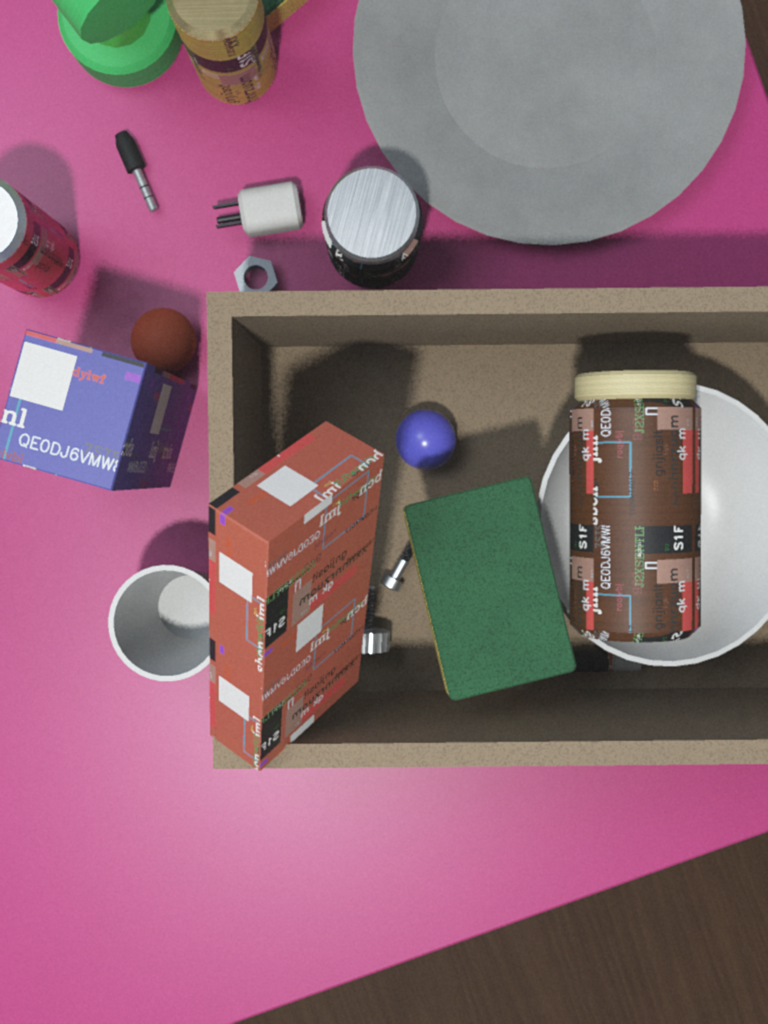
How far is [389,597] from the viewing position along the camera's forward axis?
86.0cm

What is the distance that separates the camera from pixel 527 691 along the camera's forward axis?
0.855 meters

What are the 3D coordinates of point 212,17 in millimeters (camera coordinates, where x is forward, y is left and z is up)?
(718, 97, 280)

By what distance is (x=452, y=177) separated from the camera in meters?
0.840

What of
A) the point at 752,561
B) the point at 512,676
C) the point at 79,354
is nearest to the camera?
the point at 79,354

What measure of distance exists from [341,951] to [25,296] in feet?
1.623

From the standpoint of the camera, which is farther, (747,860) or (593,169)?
(747,860)

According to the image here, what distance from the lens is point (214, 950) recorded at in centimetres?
87.0

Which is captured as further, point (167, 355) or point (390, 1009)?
point (390, 1009)

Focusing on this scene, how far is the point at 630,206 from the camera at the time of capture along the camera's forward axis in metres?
0.836

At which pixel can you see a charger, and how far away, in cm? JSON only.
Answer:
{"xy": [265, 210], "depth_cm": 82.5}

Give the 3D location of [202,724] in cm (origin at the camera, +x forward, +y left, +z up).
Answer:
(86.5, 12.4, -14.5)

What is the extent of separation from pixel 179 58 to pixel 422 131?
17.1 centimetres

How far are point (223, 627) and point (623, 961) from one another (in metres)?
1.266

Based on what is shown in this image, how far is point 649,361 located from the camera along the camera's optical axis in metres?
0.855

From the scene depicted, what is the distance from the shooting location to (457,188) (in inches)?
33.02

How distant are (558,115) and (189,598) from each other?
0.408m

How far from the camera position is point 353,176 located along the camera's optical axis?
75.2 centimetres

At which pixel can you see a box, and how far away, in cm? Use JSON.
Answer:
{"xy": [94, 415], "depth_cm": 67.2}
